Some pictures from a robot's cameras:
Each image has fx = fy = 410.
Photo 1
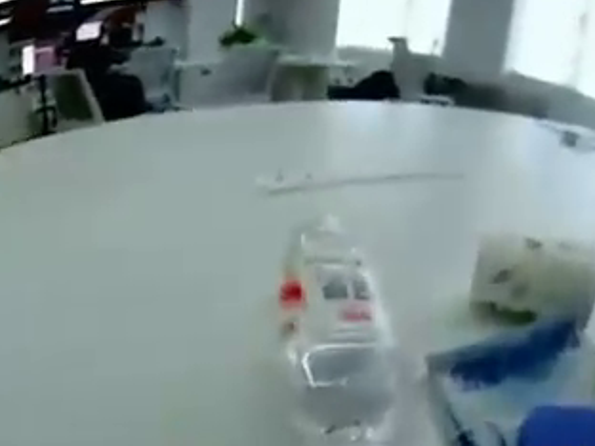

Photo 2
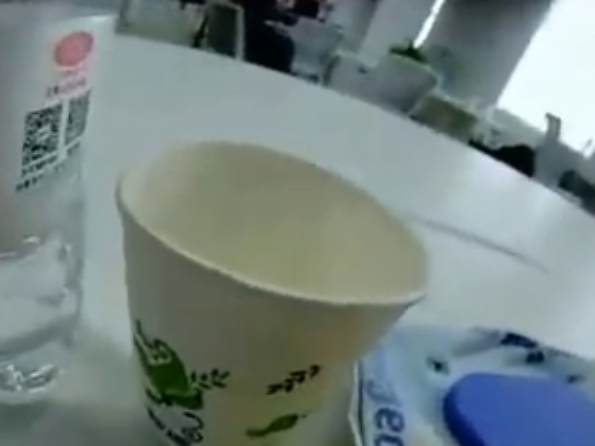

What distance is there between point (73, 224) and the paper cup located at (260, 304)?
As the crow flies, point (73, 224) to the paper cup located at (260, 304) is 6.4 cm.

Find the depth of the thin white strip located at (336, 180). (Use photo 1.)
The camera is separated from the thin white strip located at (336, 180) by 48.8 cm.

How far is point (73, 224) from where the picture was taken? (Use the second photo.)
Point (73, 224) has a depth from the camera of 9.7 cm.

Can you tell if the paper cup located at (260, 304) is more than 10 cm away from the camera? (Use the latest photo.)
no

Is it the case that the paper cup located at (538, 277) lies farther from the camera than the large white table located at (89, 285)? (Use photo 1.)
no

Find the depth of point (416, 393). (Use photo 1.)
Seen from the camera, point (416, 393) lies at a depth of 19.0 cm.

